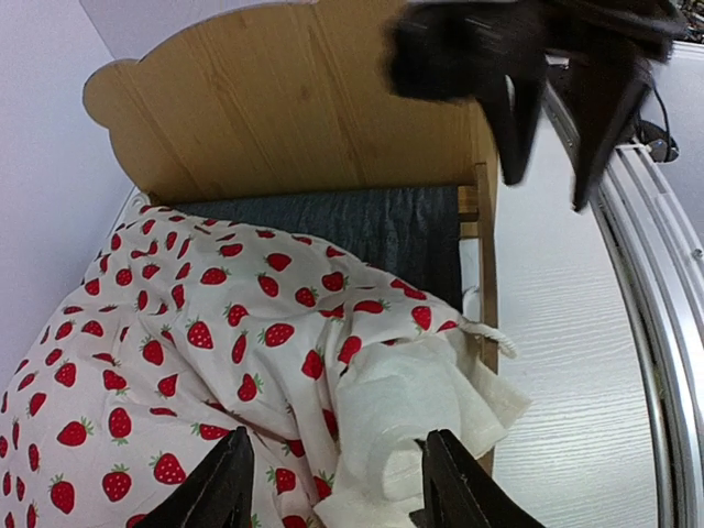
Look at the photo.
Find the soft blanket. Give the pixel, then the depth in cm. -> (166, 331), 22.7 centimeters
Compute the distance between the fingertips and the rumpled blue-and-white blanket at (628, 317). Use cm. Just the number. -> Not in frame
